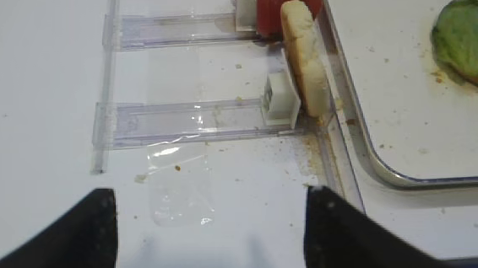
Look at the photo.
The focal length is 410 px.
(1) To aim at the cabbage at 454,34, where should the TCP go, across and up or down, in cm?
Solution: right by 19 cm, up by 2 cm
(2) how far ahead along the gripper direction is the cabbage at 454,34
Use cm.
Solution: 21 cm
